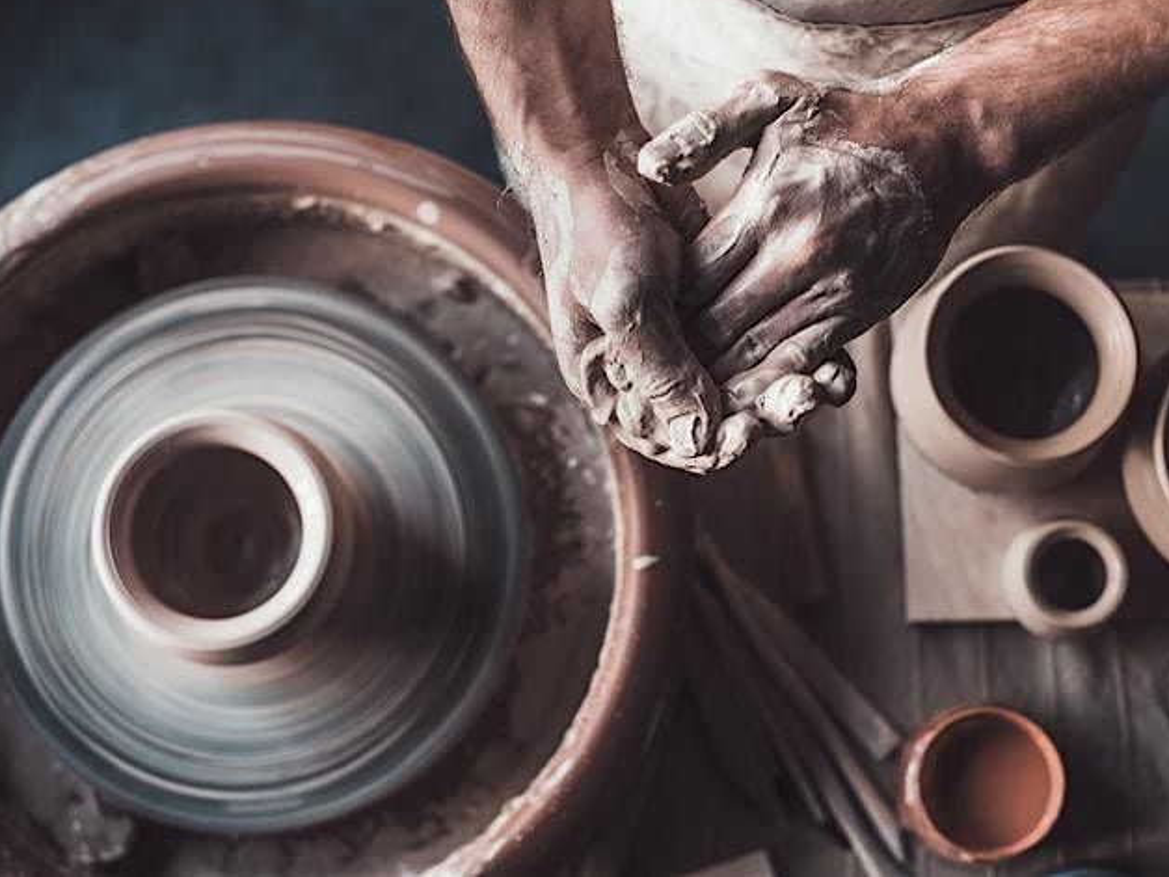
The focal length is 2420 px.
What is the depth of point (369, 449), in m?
1.183
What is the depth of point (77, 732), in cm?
116.2
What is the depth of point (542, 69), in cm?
102.8
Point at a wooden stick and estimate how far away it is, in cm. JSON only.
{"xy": [816, 719], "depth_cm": 126.5}
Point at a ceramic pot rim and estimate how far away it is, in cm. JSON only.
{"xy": [1166, 418], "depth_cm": 122.0}
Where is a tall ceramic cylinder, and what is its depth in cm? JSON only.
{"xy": [1013, 369], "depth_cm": 125.8}
